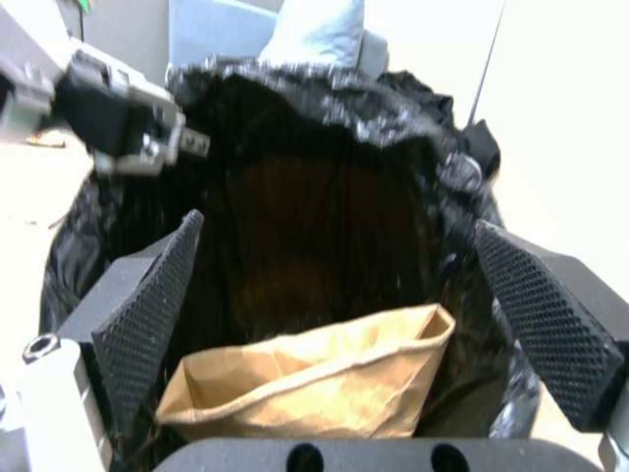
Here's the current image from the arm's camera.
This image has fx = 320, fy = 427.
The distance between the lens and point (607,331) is 7.0 cm.
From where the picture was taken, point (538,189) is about 84.7 cm away.
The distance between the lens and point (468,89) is 99.2 cm.
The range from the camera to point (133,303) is 7.8 cm.
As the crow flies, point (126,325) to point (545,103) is 101.8 cm.
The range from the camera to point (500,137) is 92.1 cm.
